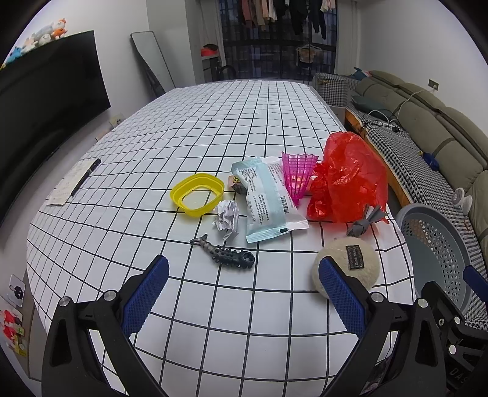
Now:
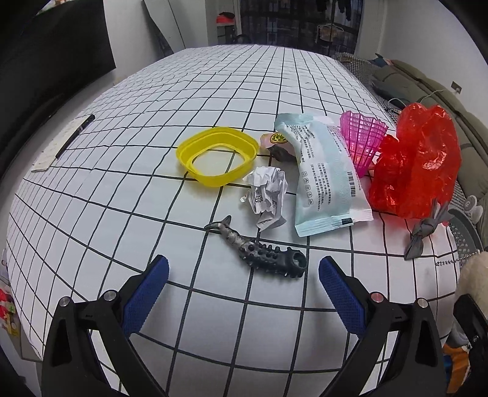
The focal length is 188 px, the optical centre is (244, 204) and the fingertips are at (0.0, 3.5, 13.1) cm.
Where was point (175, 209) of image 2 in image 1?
[172, 232]
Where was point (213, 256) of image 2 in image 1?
[196, 259]
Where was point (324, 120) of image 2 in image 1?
[270, 160]
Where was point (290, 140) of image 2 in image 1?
[241, 180]
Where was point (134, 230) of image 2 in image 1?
[145, 247]
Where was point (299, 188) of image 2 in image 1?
[247, 212]
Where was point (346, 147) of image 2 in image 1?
[282, 179]
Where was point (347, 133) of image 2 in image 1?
[284, 168]
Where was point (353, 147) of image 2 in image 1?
[288, 177]
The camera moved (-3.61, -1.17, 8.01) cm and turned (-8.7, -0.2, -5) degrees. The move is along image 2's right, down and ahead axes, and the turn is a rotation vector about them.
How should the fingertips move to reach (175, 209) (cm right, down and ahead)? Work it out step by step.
Same point in image 1: (172, 232)
Lens distortion: too large to triangulate
Estimated depth ≈ 15.6 cm
Right of the camera ≈ -6.0 cm
Down from the camera ≈ 0.4 cm
Offset = (right, down, depth) − fingertips = (-6.0, 0.4, 15.6) − (0.0, 3.5, 13.1) = (-6.0, -3.1, 2.5) cm
If I closed now, would that point be between the fingertips? no
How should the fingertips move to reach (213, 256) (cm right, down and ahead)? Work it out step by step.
Same point in image 1: (196, 259)
Lens distortion: small
With the camera's turn undone = (196, 259) rotated by (8.7, 0.2, 5) degrees = (195, 225)
Shift in y = 225 − 256 = -31 px
Pixels from centre = 225 − 204 = 21 px
Depth = (focal length × move down − pixels from centre × move ahead) ÷ shift = (188 × (-1.17) − 21 × 8.01) ÷ (-31) = (-219.96 − 168.21) ÷ (-31) = -388.17 ÷ (-31) = 12.5 cm
Right of the camera = (x − centre x) × depth ÷ focal length = (213 − 244) × 12.5 ÷ 188 = -2.1 cm
Down from the camera = (y − centre y) × depth ÷ focal length = (256 − 204) × 12.5 ÷ 188 = 3.5 cm
Offset = (right, down, depth) − fingertips = (-2.1, 3.5, 12.5) − (0.0, 3.5, 13.1) = (-2.1, 0.0, -0.6) cm
If I closed now, would that point be between the fingertips? maybe
